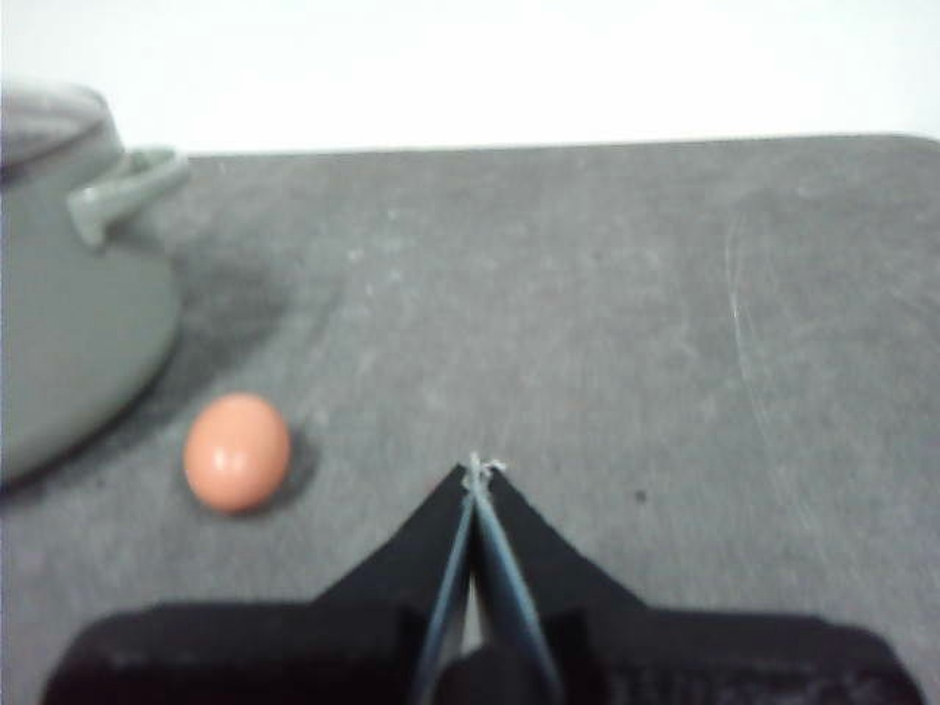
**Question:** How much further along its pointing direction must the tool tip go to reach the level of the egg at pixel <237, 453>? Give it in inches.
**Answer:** 4.9

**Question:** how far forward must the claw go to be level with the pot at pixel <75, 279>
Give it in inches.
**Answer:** 6.5

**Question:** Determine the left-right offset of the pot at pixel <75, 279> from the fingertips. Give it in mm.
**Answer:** left: 176

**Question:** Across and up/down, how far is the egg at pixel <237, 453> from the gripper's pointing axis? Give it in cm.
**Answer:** left: 10.1; down: 6.6

